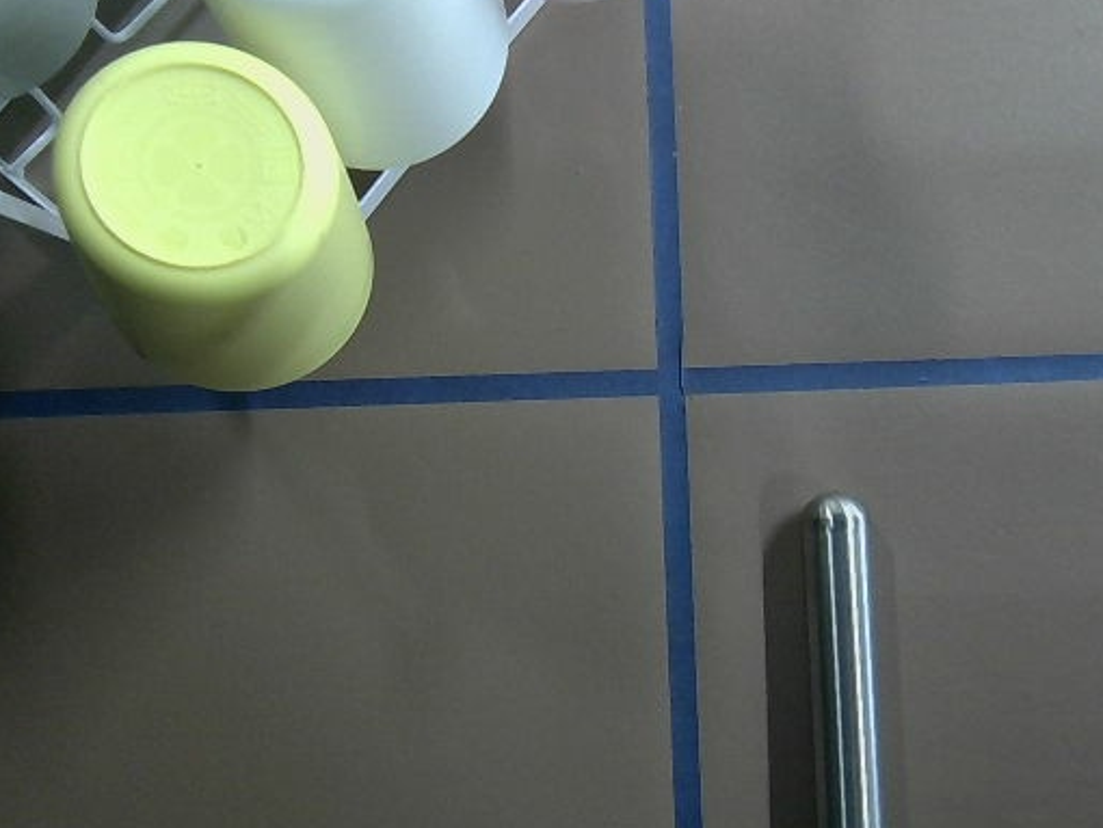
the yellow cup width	5.8 cm
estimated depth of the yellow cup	21.0 cm
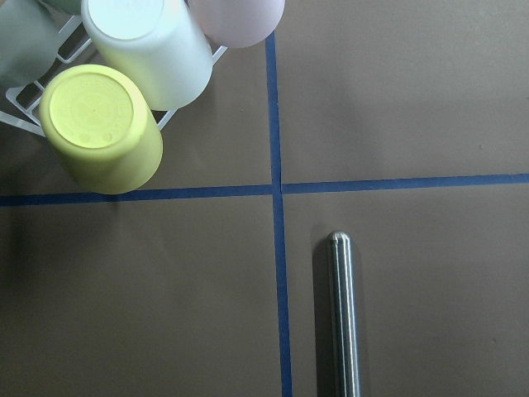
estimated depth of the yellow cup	21.6 cm
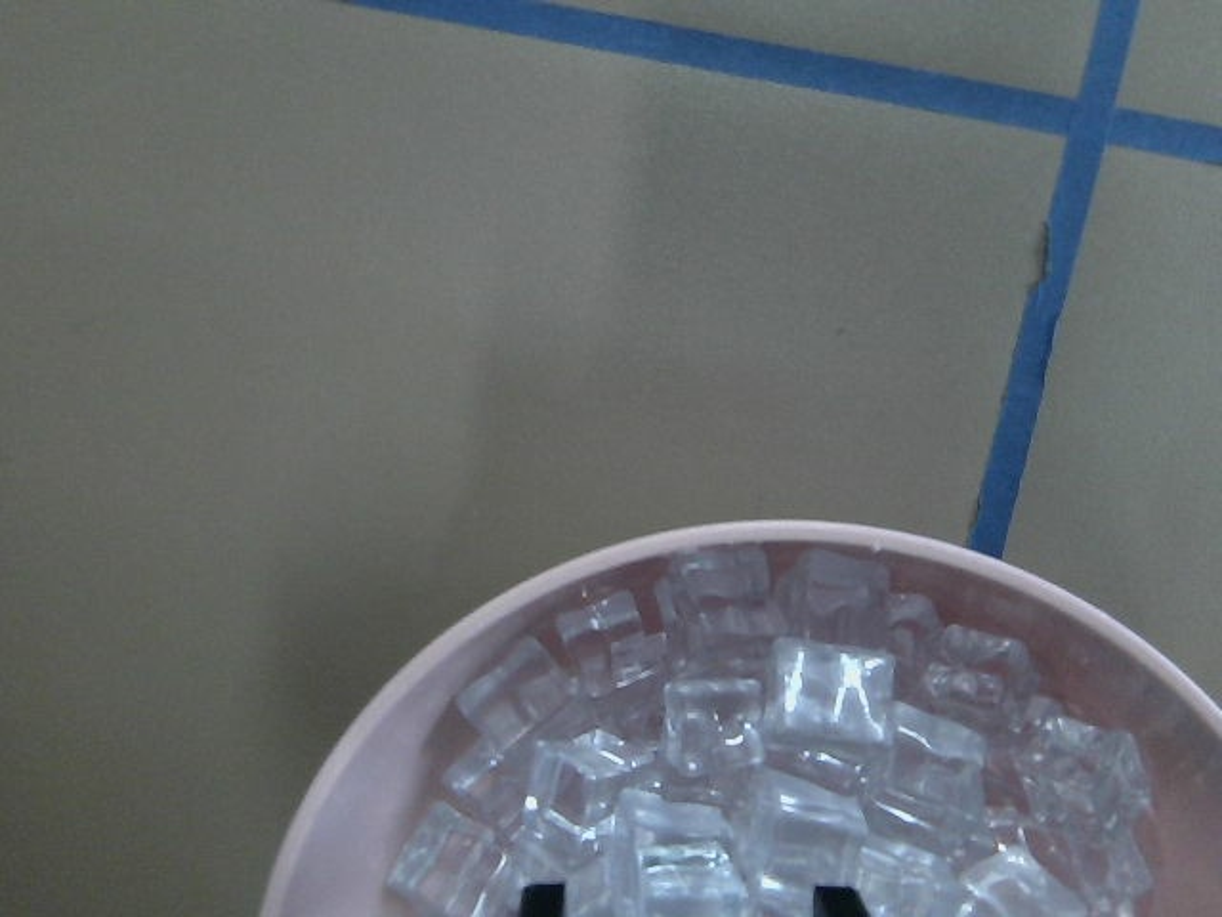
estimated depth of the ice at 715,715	19.1 cm
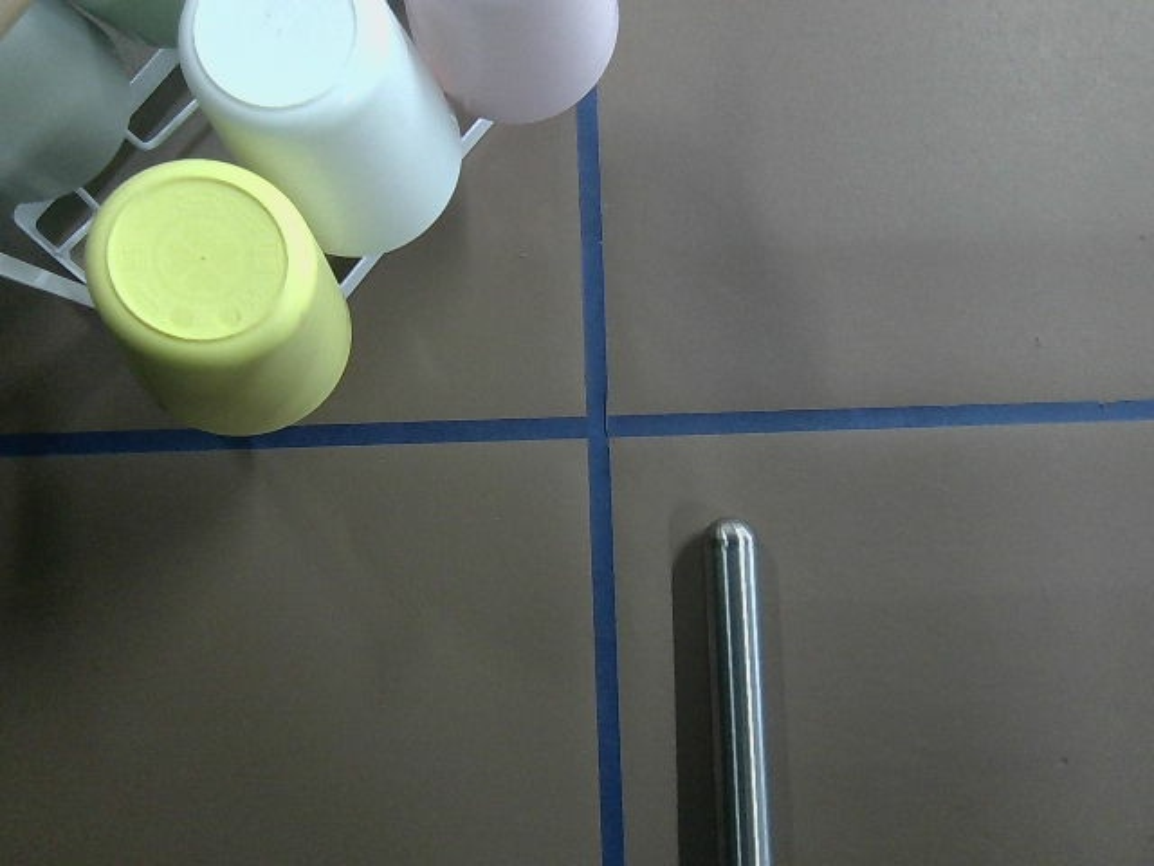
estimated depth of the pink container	27.1 cm
